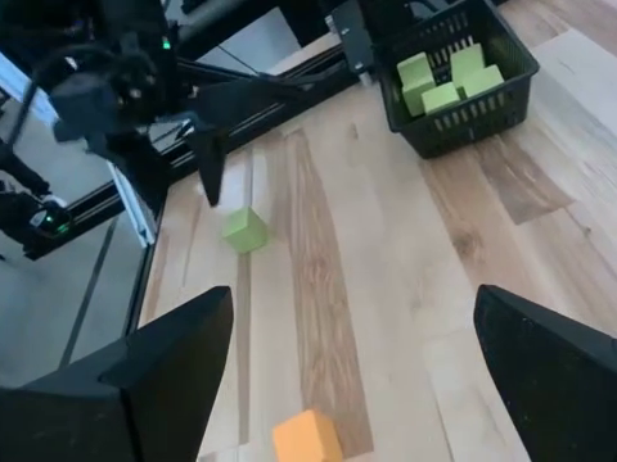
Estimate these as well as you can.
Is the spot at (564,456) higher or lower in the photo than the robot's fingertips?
lower
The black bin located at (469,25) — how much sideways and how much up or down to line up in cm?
13.8 centimeters to the right / 10.7 centimeters up
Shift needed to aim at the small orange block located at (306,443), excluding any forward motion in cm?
1.7 centimeters to the left / 13.9 centimeters down
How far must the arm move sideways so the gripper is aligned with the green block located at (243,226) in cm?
8.1 centimeters to the left
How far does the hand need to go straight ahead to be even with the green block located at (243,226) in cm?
about 27.3 centimeters
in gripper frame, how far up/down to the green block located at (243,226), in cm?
7.4 centimeters down
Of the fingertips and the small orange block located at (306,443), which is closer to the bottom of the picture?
the small orange block located at (306,443)
